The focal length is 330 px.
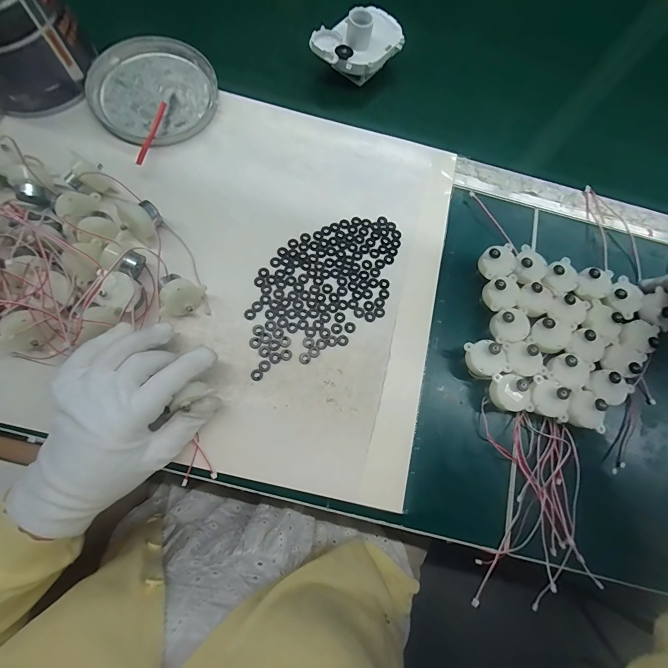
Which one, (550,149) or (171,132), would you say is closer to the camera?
(171,132)

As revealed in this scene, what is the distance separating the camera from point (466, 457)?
300mm

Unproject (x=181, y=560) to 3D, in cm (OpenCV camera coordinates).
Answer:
(-12.9, 19.2, 27.8)

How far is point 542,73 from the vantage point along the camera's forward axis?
743mm

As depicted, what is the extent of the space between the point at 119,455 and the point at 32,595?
5.60 inches

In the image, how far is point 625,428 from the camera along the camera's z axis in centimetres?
31.5

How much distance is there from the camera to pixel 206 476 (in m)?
0.274

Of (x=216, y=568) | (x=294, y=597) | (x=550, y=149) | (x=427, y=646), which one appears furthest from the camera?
(x=550, y=149)

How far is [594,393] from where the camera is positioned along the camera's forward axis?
293 millimetres

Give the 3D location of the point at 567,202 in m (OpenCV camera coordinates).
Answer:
(0.265, -0.149, 0.373)

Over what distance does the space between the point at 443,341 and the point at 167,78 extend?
413 millimetres

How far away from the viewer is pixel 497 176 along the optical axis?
14.71 inches

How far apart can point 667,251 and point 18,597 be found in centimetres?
68.5

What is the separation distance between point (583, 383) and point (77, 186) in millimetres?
496

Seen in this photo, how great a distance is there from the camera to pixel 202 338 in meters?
0.302

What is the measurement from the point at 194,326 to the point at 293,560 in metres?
0.232

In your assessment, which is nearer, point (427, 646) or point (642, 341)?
point (642, 341)

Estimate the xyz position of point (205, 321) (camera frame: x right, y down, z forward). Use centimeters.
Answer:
(-12.0, -1.1, 30.7)

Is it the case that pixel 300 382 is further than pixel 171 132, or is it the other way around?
pixel 171 132

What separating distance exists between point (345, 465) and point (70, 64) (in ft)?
1.534

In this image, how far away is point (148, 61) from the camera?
1.210 ft

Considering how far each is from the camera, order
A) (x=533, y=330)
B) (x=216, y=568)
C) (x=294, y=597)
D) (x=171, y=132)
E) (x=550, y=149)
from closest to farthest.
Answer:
1. (x=294, y=597)
2. (x=216, y=568)
3. (x=533, y=330)
4. (x=171, y=132)
5. (x=550, y=149)

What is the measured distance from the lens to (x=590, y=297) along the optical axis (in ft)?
1.042
